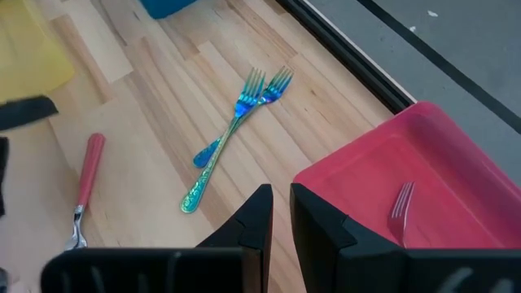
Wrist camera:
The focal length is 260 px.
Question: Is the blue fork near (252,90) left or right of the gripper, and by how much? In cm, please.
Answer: Left by 1.9 cm.

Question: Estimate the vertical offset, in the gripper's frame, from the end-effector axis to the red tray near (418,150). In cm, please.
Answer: Down by 6.2 cm.

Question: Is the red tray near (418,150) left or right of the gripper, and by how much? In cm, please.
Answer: Right by 18.9 cm.

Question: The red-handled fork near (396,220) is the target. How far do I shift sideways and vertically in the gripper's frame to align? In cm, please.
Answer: Right by 14.7 cm, then down by 12.6 cm.

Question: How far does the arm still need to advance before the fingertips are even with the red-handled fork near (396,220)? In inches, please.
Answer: 6.1 in.

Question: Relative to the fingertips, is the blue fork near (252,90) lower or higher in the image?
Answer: Higher.

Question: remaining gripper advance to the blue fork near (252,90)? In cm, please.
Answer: 27.8 cm.

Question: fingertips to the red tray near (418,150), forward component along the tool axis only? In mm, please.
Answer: 209 mm.

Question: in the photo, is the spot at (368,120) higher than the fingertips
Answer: Yes.

